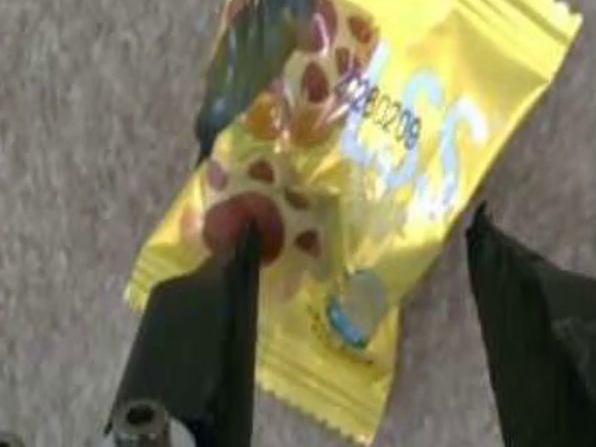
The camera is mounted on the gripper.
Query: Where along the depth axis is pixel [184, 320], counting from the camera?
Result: From where the picture was taken, pixel [184, 320] is about 10.0 centimetres away.
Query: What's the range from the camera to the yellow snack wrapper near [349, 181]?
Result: The distance between the camera and the yellow snack wrapper near [349, 181] comes out to 12.7 centimetres.
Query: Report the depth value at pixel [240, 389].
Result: Seen from the camera, pixel [240, 389] lies at a depth of 10.4 centimetres.
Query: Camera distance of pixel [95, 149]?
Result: The distance between the lens and pixel [95, 149] is 16.3 centimetres.
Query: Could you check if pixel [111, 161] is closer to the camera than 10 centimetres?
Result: no
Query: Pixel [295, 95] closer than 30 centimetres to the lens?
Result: yes
